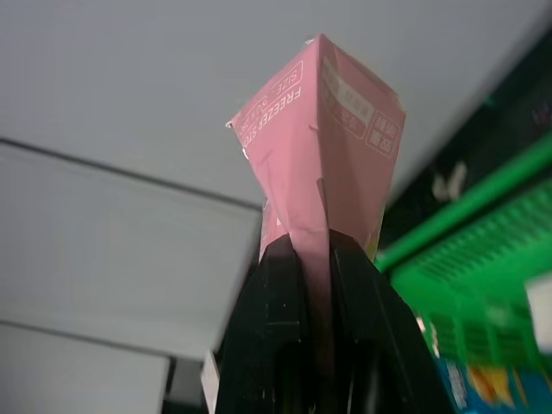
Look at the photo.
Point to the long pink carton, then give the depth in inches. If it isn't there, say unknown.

(323, 147), 3.8 inches

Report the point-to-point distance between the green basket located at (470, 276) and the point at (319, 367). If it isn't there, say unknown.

~11.8 inches

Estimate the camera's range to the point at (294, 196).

~3.6 inches

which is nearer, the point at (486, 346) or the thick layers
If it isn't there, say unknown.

unknown

